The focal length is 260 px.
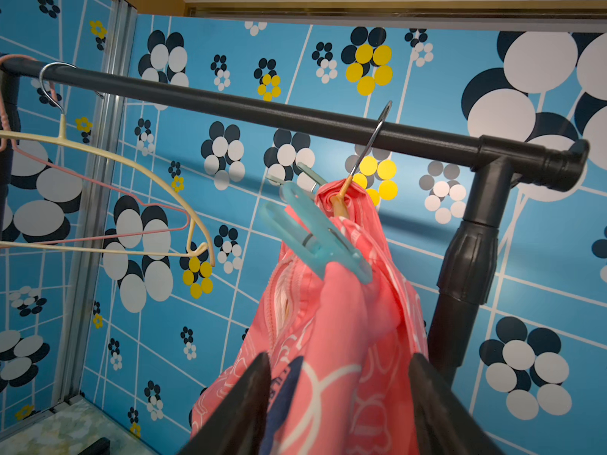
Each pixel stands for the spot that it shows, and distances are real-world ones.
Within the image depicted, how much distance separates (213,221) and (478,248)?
0.551m

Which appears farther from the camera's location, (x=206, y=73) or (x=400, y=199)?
(x=206, y=73)

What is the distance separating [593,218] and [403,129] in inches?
14.40

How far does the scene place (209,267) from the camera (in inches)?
24.16

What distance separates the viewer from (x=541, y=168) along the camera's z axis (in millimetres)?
144

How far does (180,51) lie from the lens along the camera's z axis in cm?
63.6

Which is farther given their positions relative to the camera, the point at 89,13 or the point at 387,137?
the point at 89,13

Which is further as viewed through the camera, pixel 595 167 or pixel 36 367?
pixel 36 367

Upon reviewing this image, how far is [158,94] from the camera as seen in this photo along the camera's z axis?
0.873 ft

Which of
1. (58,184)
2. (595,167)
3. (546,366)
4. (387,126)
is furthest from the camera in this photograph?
(58,184)

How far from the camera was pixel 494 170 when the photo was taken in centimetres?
15.5

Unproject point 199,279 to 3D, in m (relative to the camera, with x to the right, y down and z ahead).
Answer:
(-0.236, 0.112, 0.628)

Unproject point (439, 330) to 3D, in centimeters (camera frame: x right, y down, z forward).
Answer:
(9.7, 6.8, 17.1)

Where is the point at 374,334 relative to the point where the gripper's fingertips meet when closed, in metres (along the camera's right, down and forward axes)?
(0.020, -0.004, 0.015)

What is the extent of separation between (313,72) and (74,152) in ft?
2.001

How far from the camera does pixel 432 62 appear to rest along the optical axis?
40.1 centimetres

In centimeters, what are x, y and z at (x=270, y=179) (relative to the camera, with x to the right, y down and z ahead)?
(-6.4, -9.4, 53.6)

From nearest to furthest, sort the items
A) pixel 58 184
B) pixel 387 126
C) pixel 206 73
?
pixel 387 126
pixel 206 73
pixel 58 184

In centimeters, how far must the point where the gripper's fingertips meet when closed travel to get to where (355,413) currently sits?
2.7

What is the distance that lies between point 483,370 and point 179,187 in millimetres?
709

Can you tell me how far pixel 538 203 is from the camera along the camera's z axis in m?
0.340

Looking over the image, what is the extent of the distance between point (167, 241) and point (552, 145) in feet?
2.578

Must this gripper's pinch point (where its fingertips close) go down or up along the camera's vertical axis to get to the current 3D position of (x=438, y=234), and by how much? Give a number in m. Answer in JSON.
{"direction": "up", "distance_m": 0.038}

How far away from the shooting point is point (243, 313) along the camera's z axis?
0.577 m

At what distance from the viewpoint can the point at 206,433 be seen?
0.214 feet

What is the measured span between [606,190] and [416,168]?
258mm

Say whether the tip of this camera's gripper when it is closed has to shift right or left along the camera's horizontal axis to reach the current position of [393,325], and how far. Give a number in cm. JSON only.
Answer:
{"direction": "right", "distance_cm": 3.0}
